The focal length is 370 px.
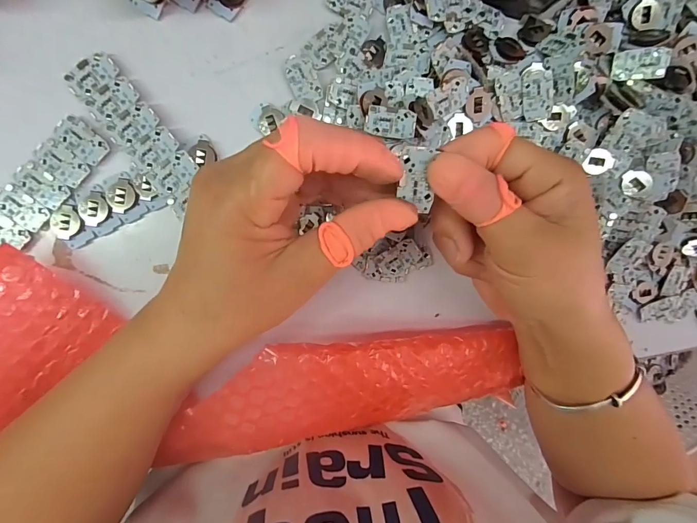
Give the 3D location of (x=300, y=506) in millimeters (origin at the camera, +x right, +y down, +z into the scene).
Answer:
(-27, 137, 208)

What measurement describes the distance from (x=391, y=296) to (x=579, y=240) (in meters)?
0.13

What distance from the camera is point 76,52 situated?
0.22m

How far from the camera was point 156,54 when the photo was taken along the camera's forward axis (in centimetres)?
22.7

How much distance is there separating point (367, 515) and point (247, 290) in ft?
0.50

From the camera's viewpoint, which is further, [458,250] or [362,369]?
[362,369]

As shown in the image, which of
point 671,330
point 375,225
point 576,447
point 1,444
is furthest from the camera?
point 671,330

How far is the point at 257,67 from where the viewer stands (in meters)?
0.24

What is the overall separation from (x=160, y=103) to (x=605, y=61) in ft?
0.96

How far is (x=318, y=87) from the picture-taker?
0.24 metres

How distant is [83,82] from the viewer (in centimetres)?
22.0

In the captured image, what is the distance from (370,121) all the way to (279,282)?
0.12 meters

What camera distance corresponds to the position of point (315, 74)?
0.24m

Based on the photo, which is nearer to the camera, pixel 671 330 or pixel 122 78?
pixel 122 78

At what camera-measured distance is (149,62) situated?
22.6 cm

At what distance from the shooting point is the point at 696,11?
0.838ft

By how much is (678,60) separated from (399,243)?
0.22 metres

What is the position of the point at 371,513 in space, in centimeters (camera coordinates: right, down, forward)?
(1.3, 14.4, 21.3)

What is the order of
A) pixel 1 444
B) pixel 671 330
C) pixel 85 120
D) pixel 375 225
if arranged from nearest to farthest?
pixel 375 225 < pixel 1 444 < pixel 85 120 < pixel 671 330

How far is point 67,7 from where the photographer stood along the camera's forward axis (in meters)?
0.22

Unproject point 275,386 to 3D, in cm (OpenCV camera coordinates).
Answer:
(-3.8, 6.5, 19.6)

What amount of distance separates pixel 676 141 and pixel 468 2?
164 millimetres

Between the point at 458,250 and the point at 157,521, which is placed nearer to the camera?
the point at 458,250
